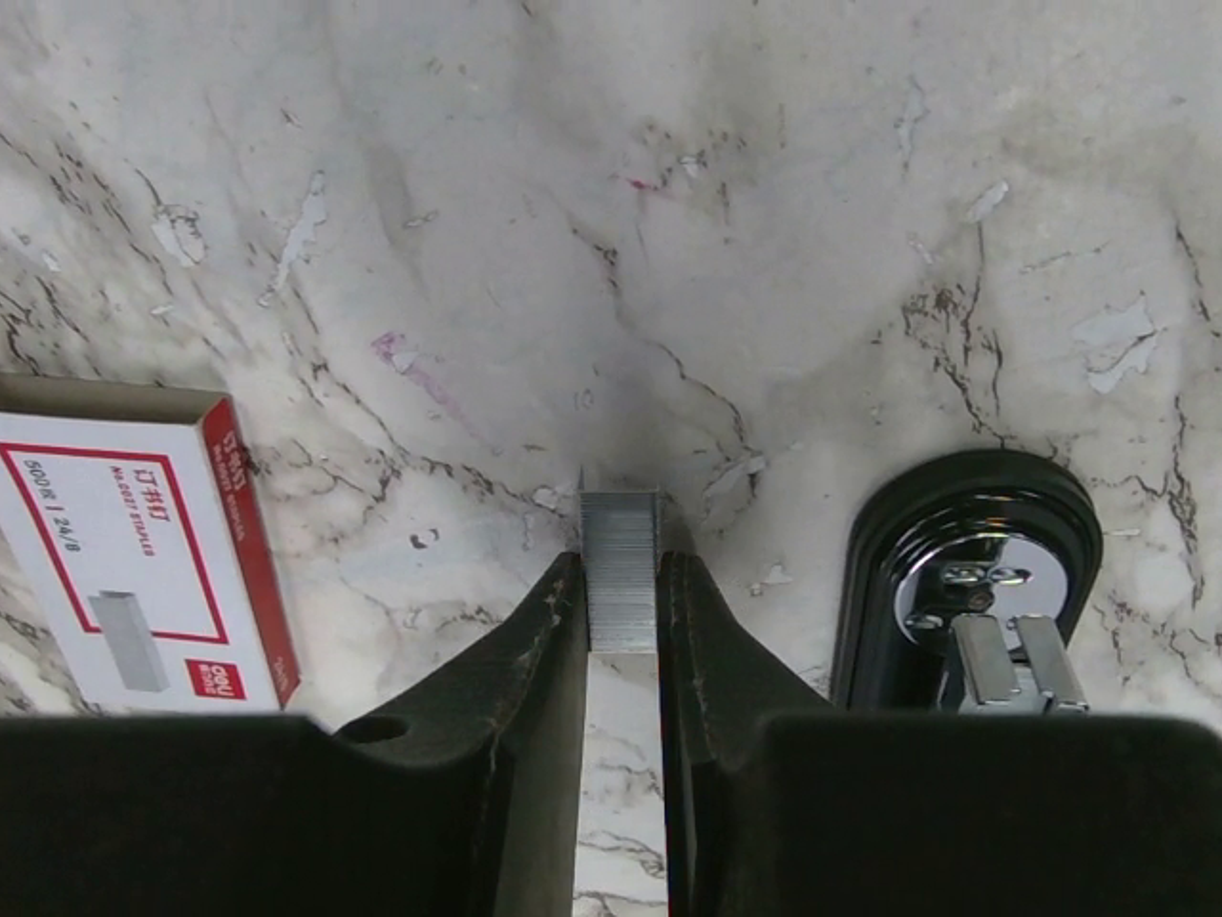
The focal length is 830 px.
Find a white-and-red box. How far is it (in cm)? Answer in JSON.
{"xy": [109, 463], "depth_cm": 12.8}
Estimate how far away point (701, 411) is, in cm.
13.2
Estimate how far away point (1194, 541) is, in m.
0.144
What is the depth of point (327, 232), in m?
0.117
